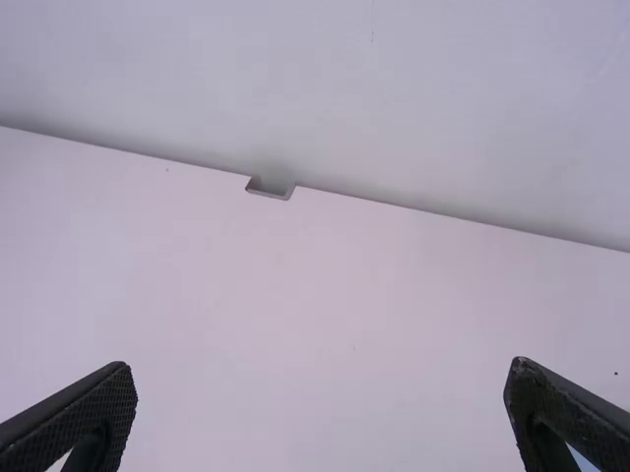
Which is nearer to the camera, would you say: pixel (393, 427) or pixel (405, 115)?

Pixel (393, 427) is closer.

How far does the camera sit from pixel (538, 47) in inches?

That's 13.3 in.

How far is pixel (393, 427) located from pixel (396, 367) in inches?

approx 2.2 in

Tell me which of pixel (63, 179) and pixel (366, 318) sits nearer to the lens.

It's pixel (366, 318).

Depth of pixel (280, 386) from the viewer in inches?

I'd say 14.2 in.

Does pixel (396, 367) lie beyond 40 in of the camera? Return a boolean.

False

I'd like to know the distance between pixel (538, 47) and pixel (405, 115). (in inches)

Looks like 5.4 in.

